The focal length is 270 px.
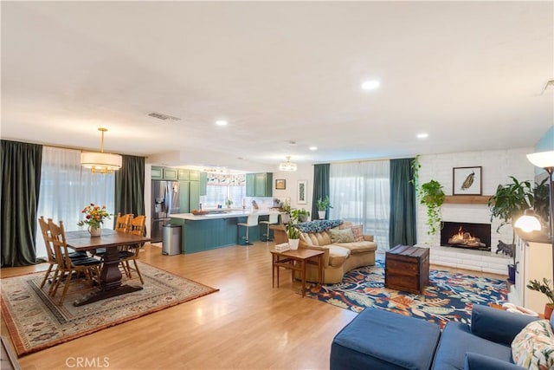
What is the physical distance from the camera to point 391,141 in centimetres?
475

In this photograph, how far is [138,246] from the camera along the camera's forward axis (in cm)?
430

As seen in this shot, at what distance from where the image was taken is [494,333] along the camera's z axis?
81.4 inches

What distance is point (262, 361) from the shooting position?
2396 millimetres

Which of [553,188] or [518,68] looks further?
[553,188]

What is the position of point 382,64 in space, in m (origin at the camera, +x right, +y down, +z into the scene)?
(0.76, -0.86, 1.96)

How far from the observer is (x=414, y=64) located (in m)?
1.95

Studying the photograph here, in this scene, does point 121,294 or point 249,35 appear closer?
point 249,35

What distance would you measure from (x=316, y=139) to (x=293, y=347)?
3108mm

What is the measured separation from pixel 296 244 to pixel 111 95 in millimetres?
3182

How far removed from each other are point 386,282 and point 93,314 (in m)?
4.04

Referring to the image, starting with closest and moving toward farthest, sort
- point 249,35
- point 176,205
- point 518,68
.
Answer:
point 249,35 < point 518,68 < point 176,205

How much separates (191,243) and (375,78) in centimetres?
555

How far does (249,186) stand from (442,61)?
26.3ft

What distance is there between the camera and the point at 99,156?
13.2 feet

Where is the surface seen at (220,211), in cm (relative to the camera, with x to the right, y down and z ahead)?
(-161, 76, 772)

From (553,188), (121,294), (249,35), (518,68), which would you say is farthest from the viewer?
(121,294)

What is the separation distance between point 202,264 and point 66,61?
4.27m

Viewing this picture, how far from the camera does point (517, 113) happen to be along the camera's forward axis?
3.12 metres

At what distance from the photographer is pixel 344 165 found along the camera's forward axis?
25.2 ft

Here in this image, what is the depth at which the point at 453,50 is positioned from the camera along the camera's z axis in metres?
1.75

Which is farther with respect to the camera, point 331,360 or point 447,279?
point 447,279

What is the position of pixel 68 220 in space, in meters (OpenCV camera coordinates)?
(-4.58, 0.78, 6.00)
